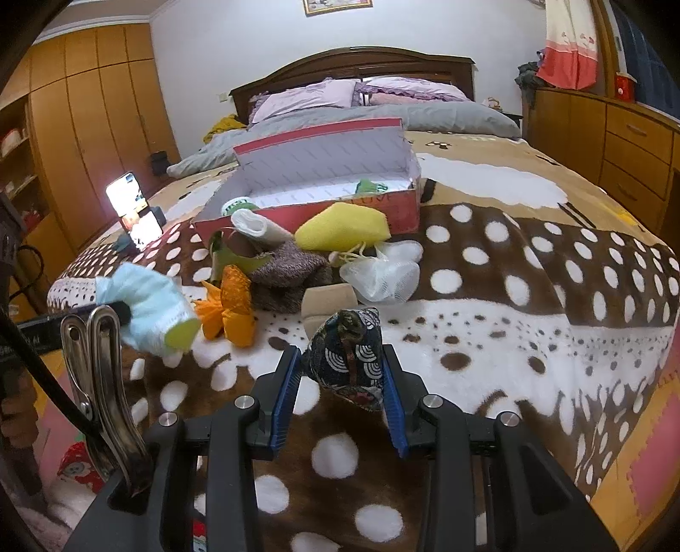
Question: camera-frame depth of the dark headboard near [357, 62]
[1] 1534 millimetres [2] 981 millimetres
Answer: [1] 1534 millimetres

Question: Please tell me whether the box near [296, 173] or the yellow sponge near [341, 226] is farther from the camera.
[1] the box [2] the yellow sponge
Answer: [1] the box

